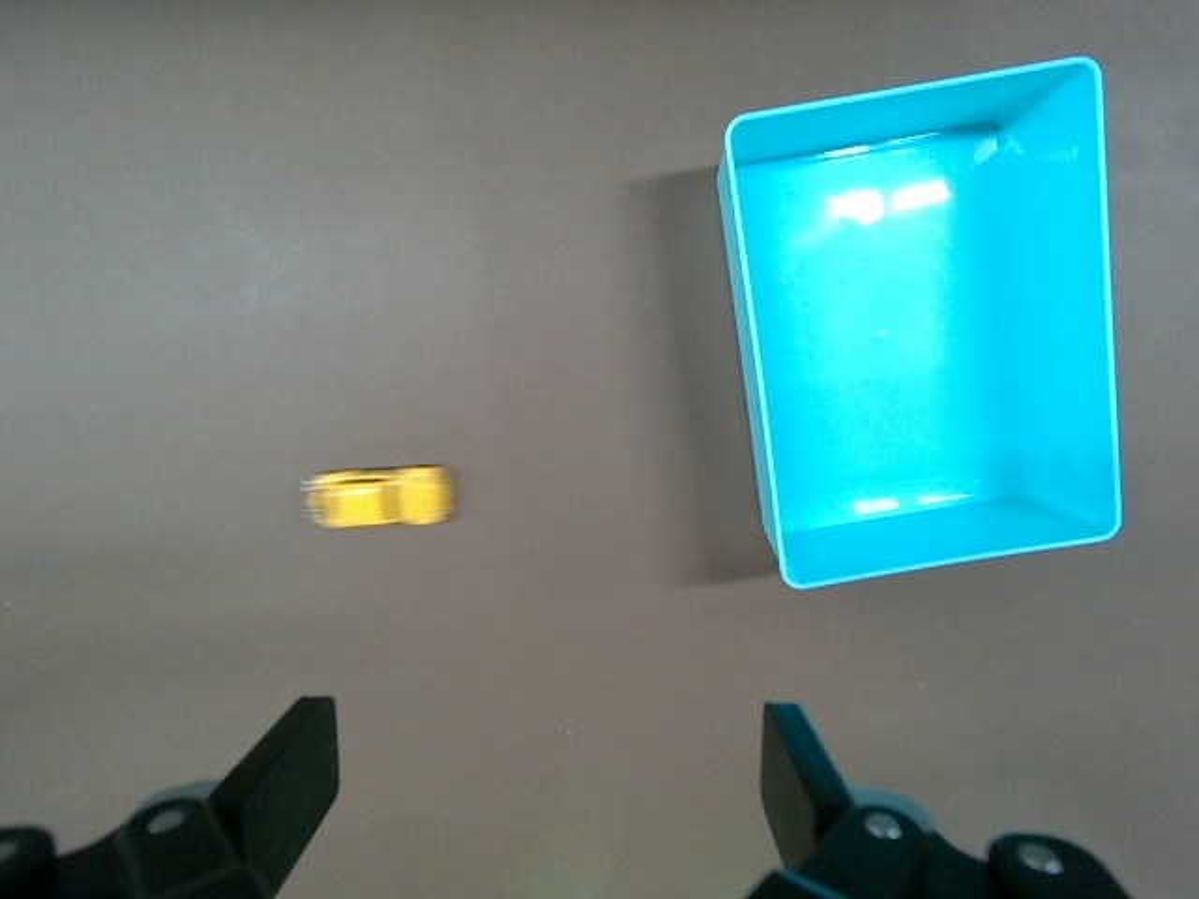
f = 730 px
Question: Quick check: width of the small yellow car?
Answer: 4.7 cm

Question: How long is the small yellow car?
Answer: 12.4 cm

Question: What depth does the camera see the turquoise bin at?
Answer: 57.6 cm

